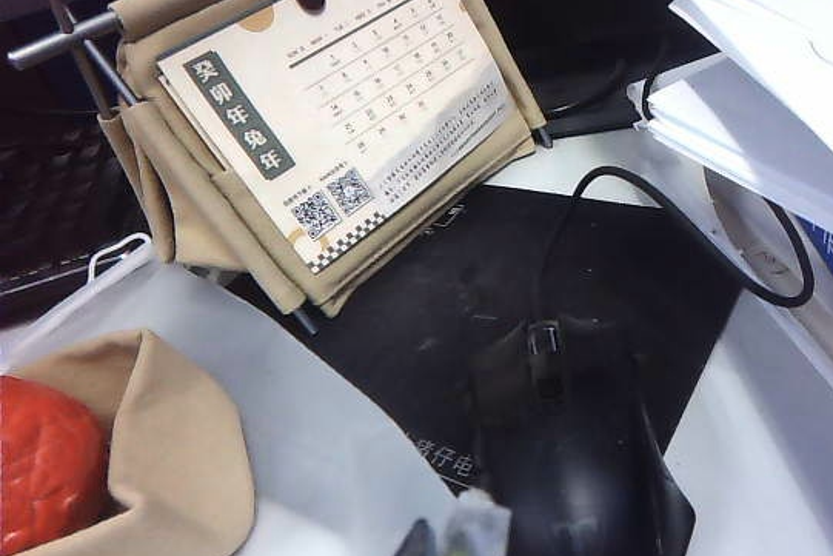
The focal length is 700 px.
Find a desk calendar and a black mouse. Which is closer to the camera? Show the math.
Desk calendar: at (341, 108), depth ≈ 33.9 cm
Black mouse: at (565, 444), depth ≈ 20.6 cm
Depths: 20.6 < 33.9
Answer: black mouse
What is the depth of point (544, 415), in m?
0.216
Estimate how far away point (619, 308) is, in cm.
29.5
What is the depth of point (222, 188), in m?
0.305
